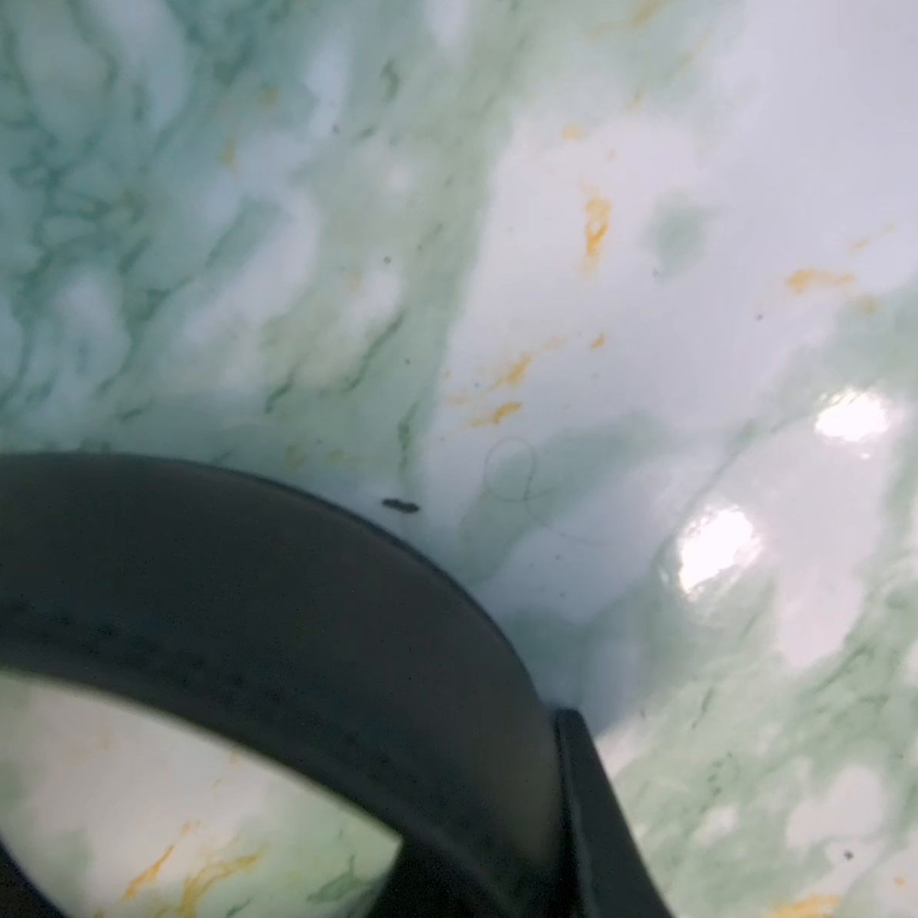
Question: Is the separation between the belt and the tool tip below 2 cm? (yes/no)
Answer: No

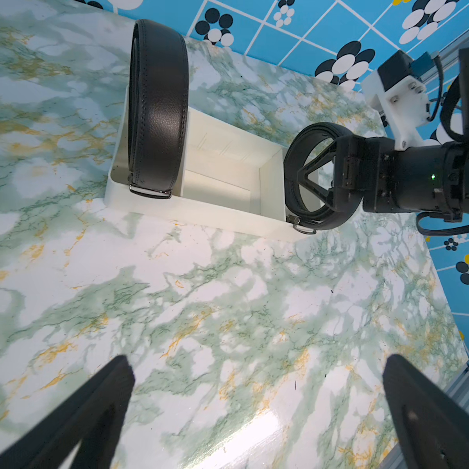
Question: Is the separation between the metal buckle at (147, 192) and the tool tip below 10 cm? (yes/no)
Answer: No

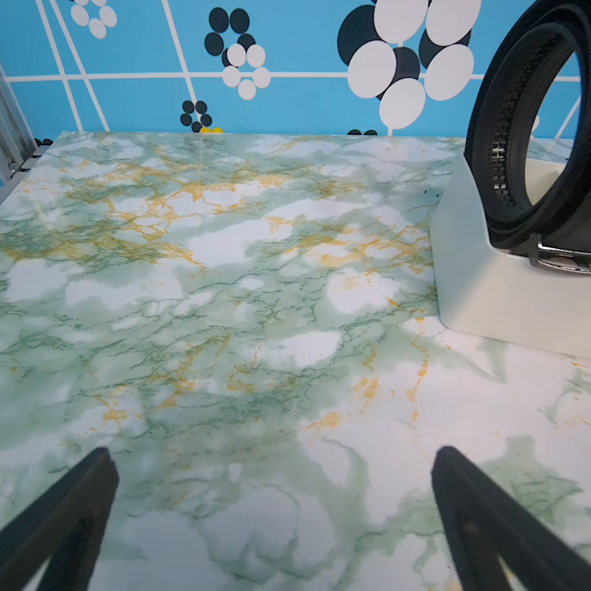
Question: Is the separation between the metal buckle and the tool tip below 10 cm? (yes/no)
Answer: No

